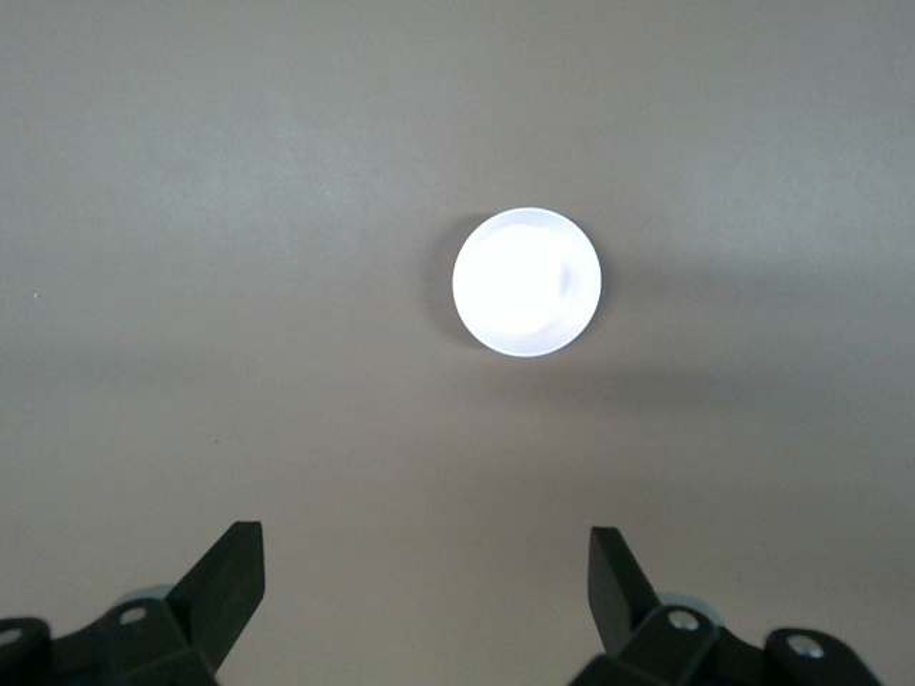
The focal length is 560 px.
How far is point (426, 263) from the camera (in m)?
0.490
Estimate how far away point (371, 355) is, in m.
0.506
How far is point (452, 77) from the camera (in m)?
0.458
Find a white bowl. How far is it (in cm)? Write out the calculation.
Position in the image: (525, 285)
Endpoints: (526, 207), (526, 356)
Size in pixels = 356 - 207 = 149 px
Actual size: about 12.4 cm
Depth = focal length * actual size / size in pixels = 560 * 12.4 / 149 = 46.6 cm
